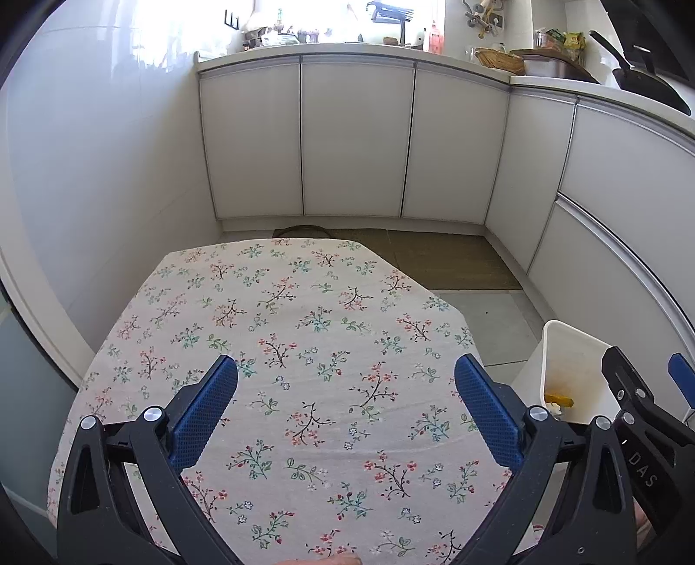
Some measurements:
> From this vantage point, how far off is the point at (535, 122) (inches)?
The point at (535, 122) sits about 24.4 in away.
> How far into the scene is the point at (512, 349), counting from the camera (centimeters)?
That's 66.1 cm.
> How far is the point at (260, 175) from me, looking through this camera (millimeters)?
It's 956 mm away.
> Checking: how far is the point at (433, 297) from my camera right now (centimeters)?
The depth is 44.8 cm.
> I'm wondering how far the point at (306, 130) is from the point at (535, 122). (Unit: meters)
The distance is about 0.825 m.
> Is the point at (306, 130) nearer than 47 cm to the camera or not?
No
